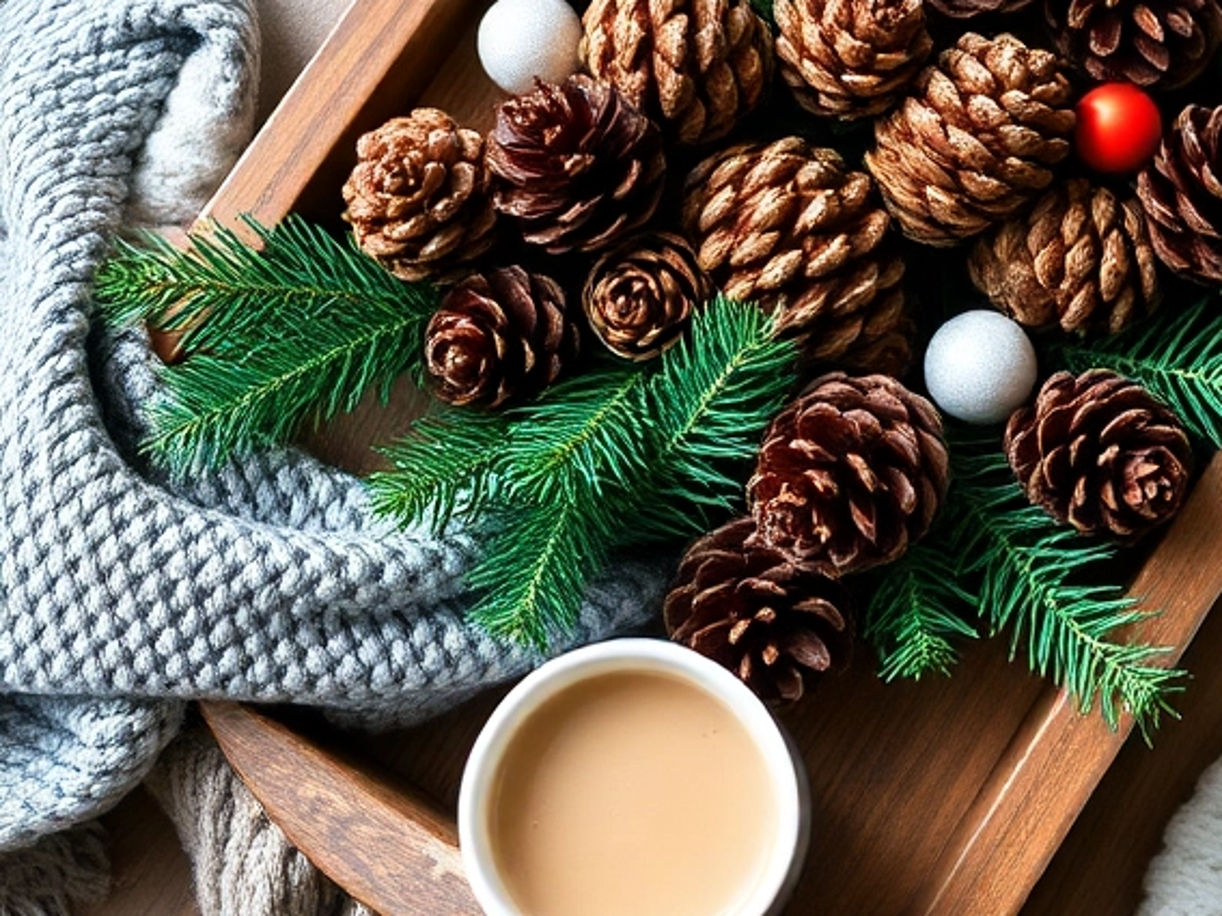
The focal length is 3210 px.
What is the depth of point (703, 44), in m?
0.814
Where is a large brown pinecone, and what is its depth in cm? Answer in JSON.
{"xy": [804, 248], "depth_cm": 80.5}
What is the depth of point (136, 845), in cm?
90.9
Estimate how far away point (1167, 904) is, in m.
0.879
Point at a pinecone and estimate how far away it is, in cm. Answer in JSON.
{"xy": [973, 139], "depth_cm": 79.7}
